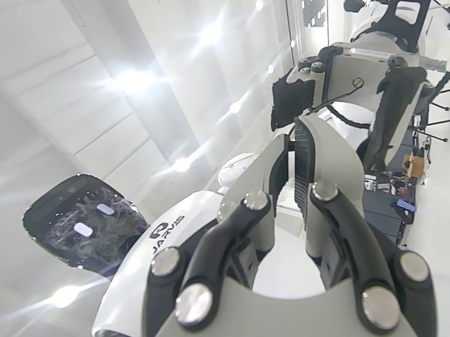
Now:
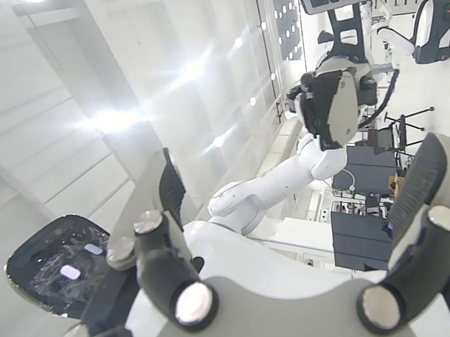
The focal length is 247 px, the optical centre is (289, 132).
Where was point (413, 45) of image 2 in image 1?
out of view
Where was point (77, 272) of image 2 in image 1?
[89, 230]
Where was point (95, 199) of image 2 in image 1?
[119, 155]
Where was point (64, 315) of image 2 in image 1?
[80, 267]
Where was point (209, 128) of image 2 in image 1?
[226, 94]
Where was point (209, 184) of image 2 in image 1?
[225, 151]
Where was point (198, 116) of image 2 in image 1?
[216, 81]
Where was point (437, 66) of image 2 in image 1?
out of view
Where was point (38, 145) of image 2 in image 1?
[66, 100]
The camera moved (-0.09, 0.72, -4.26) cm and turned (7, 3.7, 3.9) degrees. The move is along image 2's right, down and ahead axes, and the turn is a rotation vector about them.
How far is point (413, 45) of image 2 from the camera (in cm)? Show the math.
In image 1: out of view, so can't triangulate
Depth ≈ 294.5 cm
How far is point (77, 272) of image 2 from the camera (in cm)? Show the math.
In image 1: (89, 230)
Lens distortion: small
Without the rotation = (89, 230) rotated by (-7, -3.7, -3.9) degrees = (56, 290)
Shift in x = 56 - 77 = -21 px
Pixels from centre = 56 - 289 = -233 px
Depth = (focal length · move right - pixels from centre · move ahead) / shift = (247 · (-0.09) - (-233) · (-4.26)) / (-21) = (-22.23 - 992.58) / (-21) = -1014.81 / (-21) = 48.3 cm
